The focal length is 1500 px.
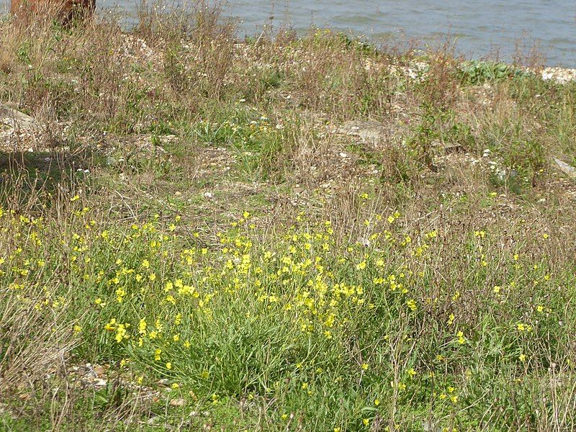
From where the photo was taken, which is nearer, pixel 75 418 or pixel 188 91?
pixel 75 418

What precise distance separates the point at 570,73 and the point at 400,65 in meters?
3.80

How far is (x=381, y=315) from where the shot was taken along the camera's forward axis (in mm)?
8172

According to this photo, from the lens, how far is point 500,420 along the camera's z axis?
6770mm

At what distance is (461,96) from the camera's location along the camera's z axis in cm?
1842

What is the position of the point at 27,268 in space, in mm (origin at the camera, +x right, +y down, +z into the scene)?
(-1466, 293, 8414)

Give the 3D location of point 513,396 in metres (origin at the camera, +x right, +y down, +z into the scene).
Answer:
(0.96, 0.77, 6.36)

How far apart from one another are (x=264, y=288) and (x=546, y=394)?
5.85 ft

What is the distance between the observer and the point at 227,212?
1229 cm

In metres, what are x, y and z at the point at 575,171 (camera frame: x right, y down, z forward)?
(2.84, -0.44, 14.77)

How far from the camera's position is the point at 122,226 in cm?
1045

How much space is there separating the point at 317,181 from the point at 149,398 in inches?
288

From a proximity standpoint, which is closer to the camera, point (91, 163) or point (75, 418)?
point (75, 418)

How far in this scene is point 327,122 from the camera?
16.0m

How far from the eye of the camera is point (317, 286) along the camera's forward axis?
772 centimetres

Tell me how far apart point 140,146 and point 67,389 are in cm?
922

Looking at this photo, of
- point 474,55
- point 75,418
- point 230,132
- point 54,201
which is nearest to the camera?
point 75,418

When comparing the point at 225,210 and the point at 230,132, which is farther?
the point at 230,132

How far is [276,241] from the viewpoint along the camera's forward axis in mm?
9312

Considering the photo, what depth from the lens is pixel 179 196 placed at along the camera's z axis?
503 inches

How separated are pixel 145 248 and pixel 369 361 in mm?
2326

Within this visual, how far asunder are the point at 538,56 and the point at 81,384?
16.5m

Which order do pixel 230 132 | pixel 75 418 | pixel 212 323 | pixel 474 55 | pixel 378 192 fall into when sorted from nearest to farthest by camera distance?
pixel 75 418
pixel 212 323
pixel 378 192
pixel 230 132
pixel 474 55
